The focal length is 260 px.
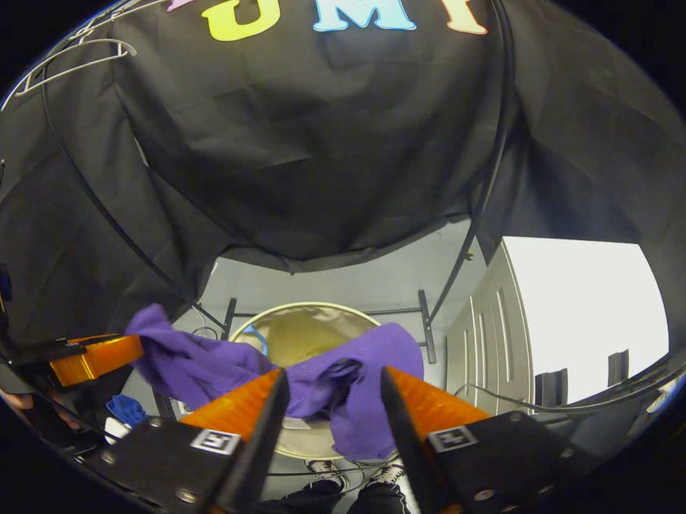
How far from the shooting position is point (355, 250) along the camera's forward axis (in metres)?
1.142

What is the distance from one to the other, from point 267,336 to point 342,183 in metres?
0.673

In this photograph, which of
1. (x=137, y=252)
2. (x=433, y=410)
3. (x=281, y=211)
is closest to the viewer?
(x=433, y=410)

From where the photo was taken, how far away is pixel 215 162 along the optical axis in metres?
0.841

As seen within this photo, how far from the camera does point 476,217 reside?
46.5cm

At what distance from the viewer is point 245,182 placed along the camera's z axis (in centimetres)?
91.2

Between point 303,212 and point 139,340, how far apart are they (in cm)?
88.6

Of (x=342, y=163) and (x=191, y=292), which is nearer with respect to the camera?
(x=342, y=163)

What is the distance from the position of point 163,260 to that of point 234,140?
25.13 inches

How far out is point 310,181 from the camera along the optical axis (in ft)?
3.027

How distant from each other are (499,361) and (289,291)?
861mm

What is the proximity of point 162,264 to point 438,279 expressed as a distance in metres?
1.180

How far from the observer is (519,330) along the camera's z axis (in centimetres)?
34.9

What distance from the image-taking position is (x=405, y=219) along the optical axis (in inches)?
42.94

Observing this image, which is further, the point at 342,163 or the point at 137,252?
the point at 342,163

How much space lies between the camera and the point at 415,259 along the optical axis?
1105 mm

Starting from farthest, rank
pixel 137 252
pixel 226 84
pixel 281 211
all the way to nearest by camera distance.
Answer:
pixel 281 211, pixel 226 84, pixel 137 252

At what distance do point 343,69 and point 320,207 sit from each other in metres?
0.610

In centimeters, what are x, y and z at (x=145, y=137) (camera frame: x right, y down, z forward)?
(-81.8, -57.0, 72.5)

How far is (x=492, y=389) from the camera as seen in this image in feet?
1.272

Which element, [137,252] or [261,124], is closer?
[137,252]

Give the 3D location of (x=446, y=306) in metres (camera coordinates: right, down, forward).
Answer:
(0.412, 0.221, 0.948)

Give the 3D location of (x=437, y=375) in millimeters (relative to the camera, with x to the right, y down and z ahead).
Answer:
(339, 473, 779)
